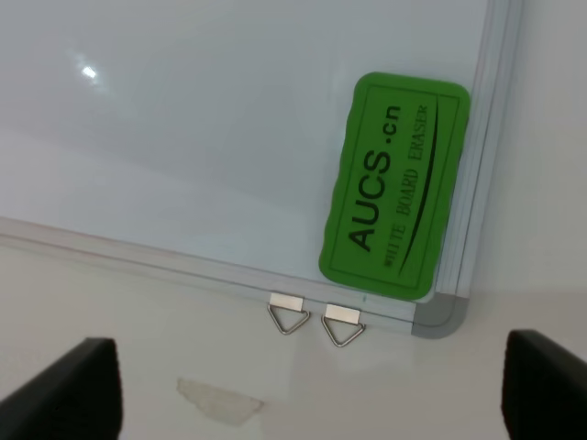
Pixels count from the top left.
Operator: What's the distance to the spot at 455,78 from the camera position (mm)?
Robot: approximately 296 mm
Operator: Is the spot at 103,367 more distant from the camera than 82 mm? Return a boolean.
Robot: true
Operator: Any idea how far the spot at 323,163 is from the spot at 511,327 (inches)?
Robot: approximately 5.2 in
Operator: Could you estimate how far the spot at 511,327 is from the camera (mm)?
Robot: approximately 295 mm
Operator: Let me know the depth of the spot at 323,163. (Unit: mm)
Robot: approximately 309 mm
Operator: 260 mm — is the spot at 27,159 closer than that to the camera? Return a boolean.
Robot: false
